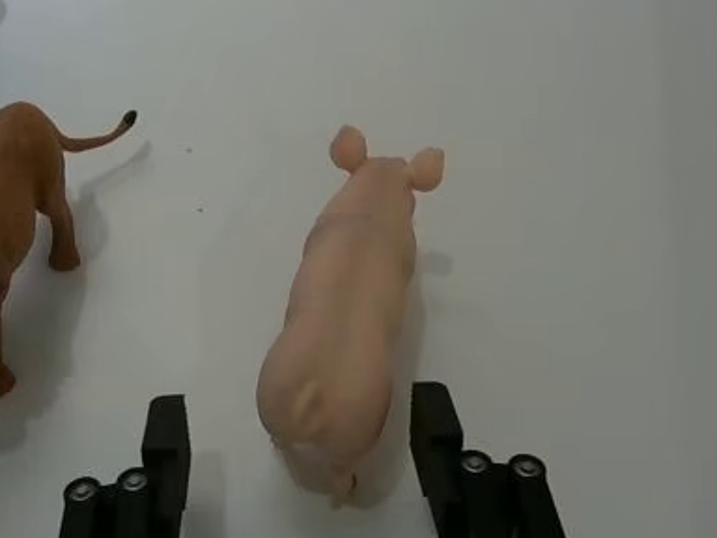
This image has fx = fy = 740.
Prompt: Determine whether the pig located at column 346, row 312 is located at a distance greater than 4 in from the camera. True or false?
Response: true

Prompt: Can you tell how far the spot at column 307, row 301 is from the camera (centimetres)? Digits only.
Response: 17.2

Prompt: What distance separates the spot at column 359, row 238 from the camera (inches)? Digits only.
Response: 7.0

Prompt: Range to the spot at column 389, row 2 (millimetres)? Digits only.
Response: 308

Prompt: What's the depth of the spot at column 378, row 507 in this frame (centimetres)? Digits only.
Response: 19.1

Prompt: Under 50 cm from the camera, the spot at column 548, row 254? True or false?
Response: true

